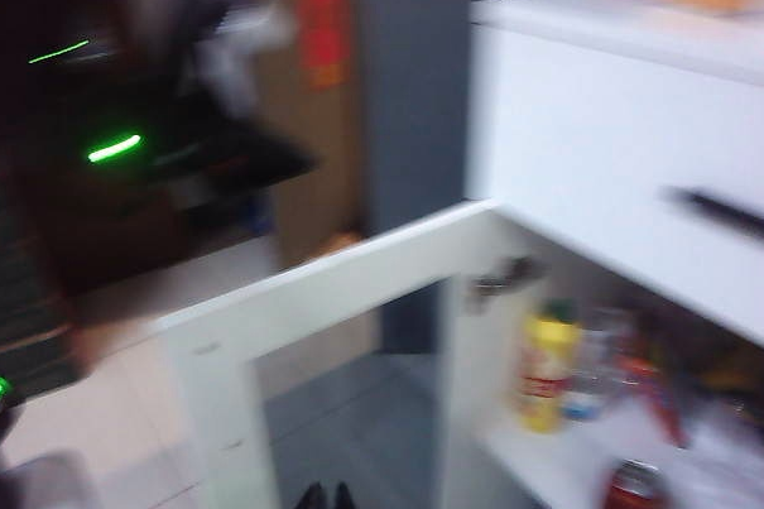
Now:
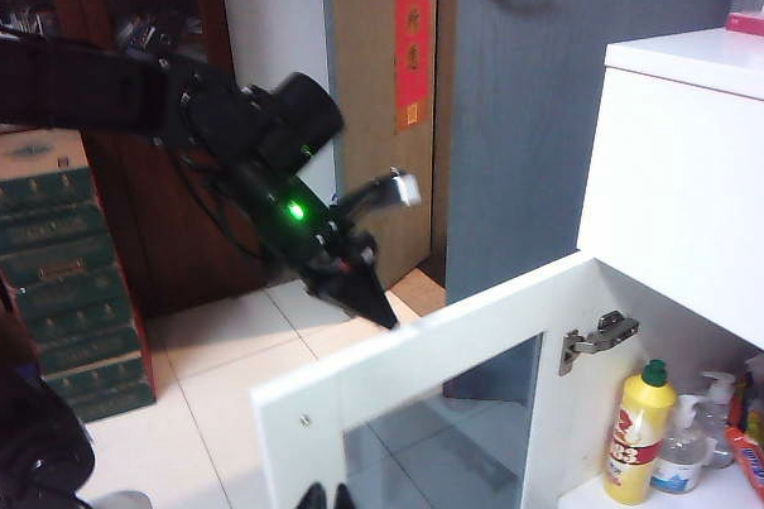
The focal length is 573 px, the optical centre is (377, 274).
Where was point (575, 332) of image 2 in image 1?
[482, 276]
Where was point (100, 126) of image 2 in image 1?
moved
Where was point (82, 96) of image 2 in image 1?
moved
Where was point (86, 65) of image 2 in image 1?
moved
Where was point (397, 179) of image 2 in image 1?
moved
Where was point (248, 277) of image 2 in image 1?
[177, 246]
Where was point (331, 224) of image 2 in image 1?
moved
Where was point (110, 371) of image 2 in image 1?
[36, 349]
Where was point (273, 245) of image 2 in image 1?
moved
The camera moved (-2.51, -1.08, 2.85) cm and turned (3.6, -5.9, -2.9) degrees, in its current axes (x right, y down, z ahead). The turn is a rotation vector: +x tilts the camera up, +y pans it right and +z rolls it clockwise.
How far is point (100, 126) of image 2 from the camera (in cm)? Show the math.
Match in image 1: it moved, so can't triangulate
Estimated depth ≈ 37.4 cm
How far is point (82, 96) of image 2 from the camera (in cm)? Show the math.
Match in image 1: it moved, so can't triangulate
Estimated depth ≈ 36.0 cm
